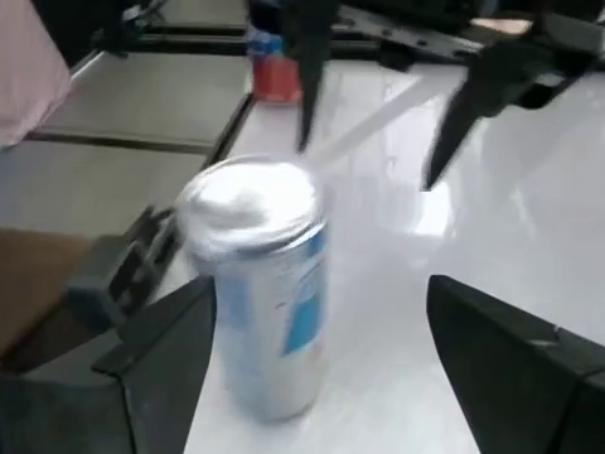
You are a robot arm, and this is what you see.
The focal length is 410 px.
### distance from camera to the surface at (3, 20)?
I'd say 1.696 m.

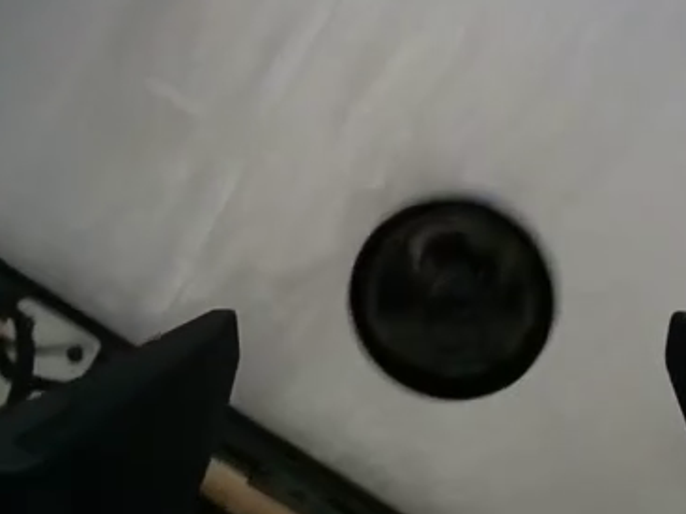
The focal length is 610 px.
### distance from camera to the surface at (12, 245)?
I'd say 0.356 m.

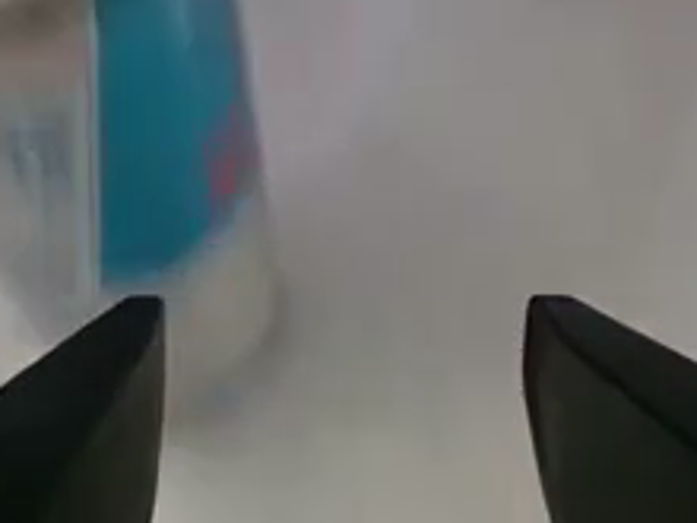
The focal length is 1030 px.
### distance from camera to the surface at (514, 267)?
I'd say 0.244 m.

